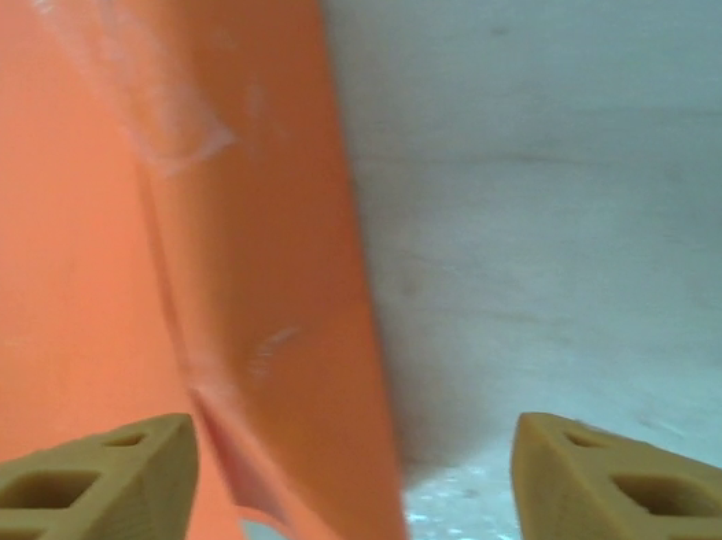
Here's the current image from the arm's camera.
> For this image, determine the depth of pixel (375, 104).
0.165 meters
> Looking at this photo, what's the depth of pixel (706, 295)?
0.132 meters
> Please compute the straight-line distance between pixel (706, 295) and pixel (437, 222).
0.071 meters
